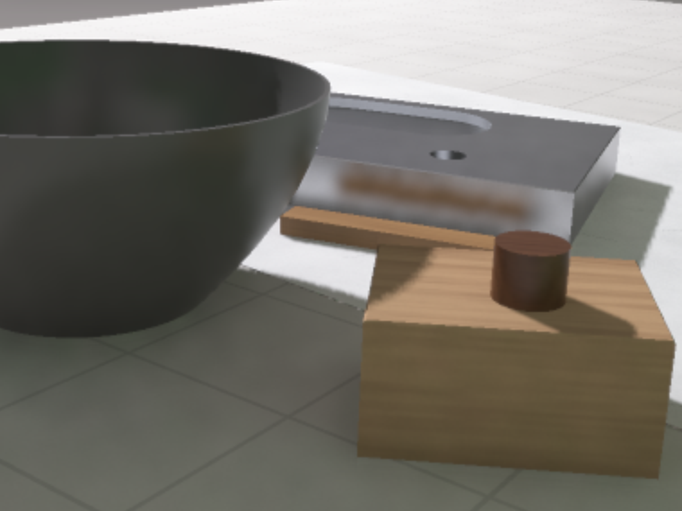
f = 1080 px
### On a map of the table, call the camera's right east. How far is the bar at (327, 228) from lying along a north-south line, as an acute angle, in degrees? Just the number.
69

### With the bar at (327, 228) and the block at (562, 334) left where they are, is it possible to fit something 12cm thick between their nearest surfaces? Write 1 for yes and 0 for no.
0

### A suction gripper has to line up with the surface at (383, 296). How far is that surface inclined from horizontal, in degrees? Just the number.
0

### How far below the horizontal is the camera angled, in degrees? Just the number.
20

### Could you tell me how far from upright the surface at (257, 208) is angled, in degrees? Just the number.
25

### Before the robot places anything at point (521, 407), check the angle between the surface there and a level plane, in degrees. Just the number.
90

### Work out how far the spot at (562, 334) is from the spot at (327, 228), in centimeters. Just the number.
15

